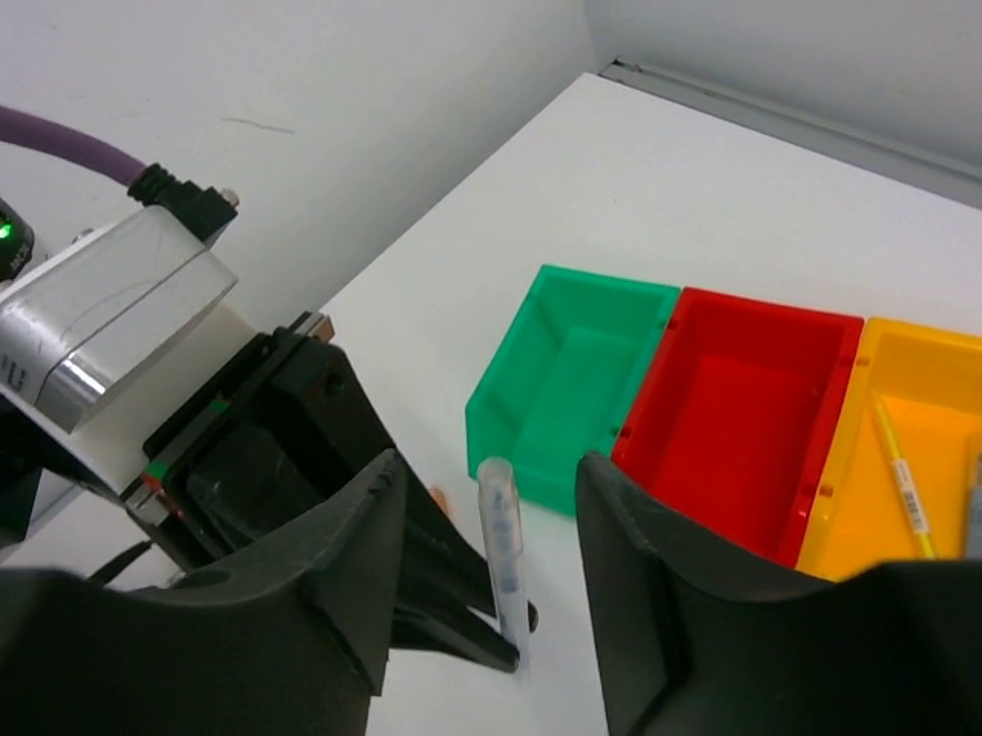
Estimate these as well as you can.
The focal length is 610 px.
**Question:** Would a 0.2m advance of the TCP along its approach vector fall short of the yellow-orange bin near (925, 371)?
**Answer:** no

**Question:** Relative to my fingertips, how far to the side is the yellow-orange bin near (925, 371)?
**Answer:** right by 10.7in

